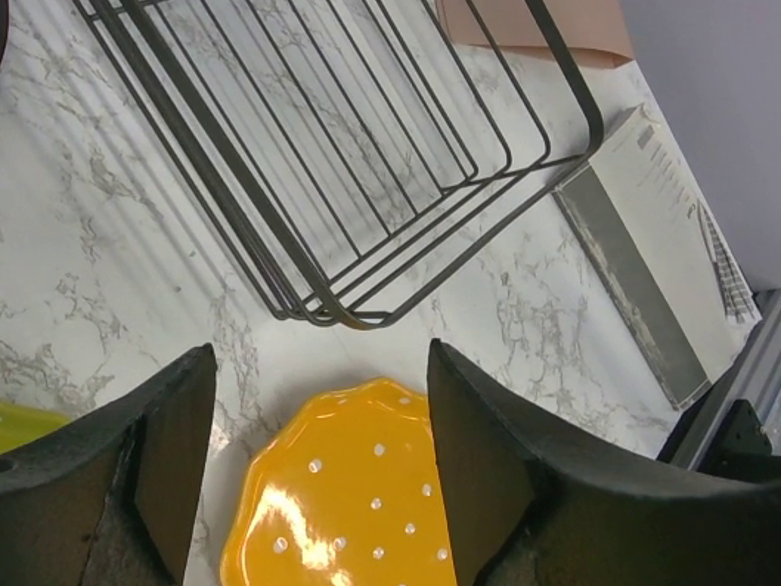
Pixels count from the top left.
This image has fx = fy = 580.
Distance the end effector must still advance to draw level with the orange plate near (355, 520), in cm? Roughly is fine. Format: JSON
=> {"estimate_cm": 3}
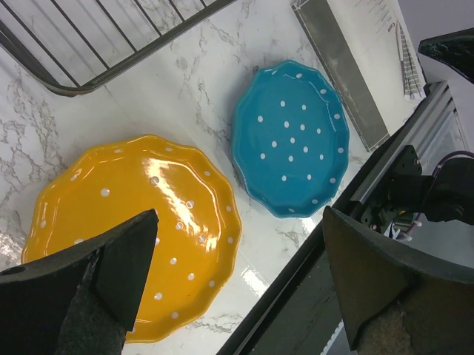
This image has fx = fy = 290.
Distance the end effector must still advance to draw level with the blue plate near (290, 137), in cm? Roughly is fine. Format: JSON
=> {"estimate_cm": 20}
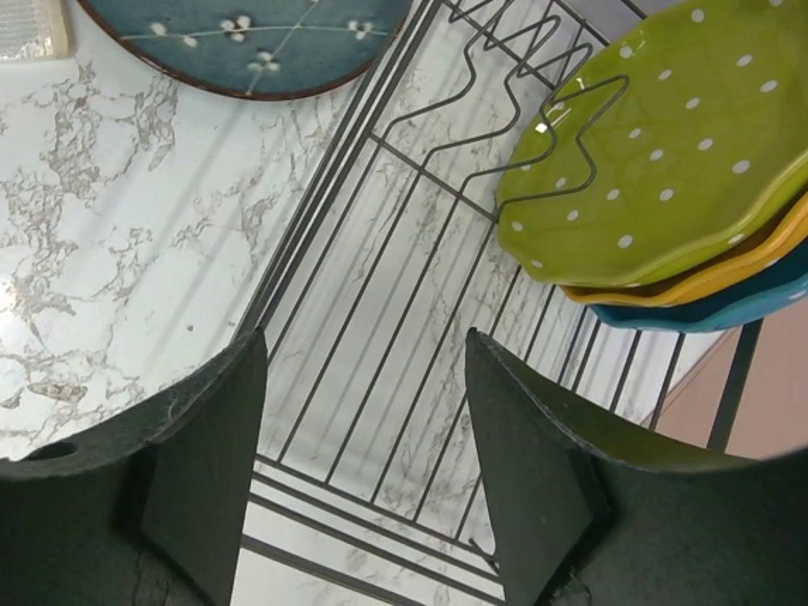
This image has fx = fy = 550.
Distance the end effector must still advance to draw level with the lime-green near (686, 141), in cm? Roughly is fine. Format: JSON
=> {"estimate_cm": 15}
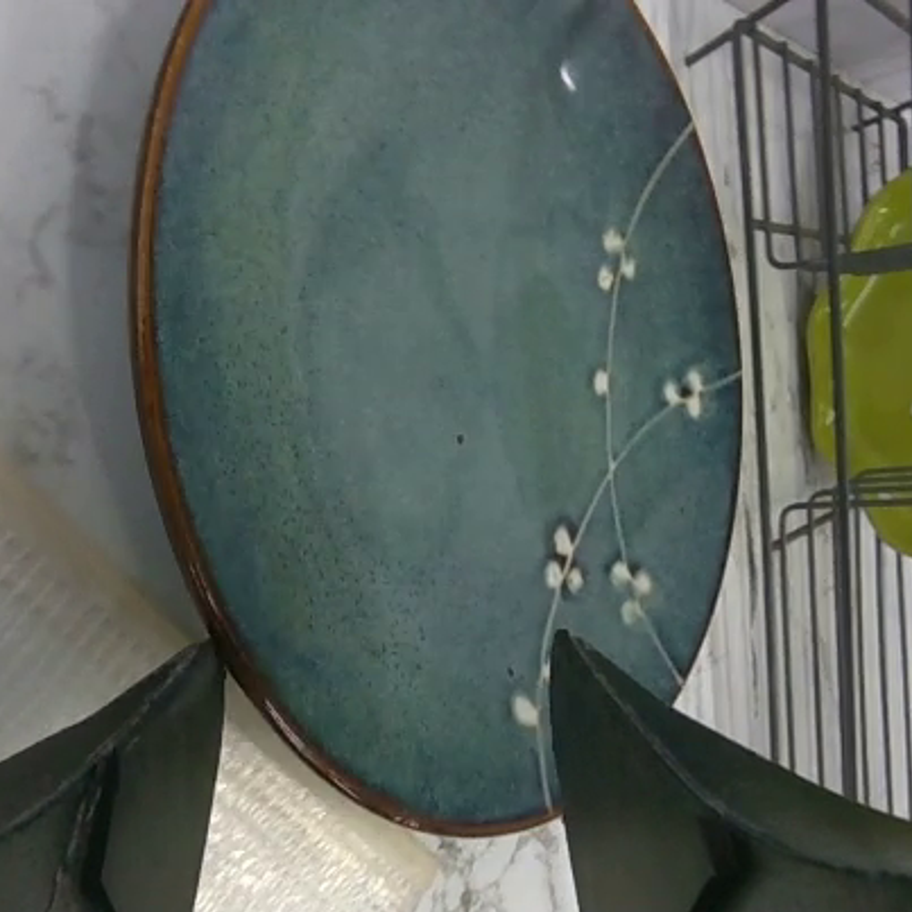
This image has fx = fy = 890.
Distance the end effector must still advance to draw level with the dark teal-grey plate near (426, 385), in cm? Roughly is fine. Format: JSON
=> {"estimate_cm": 8}
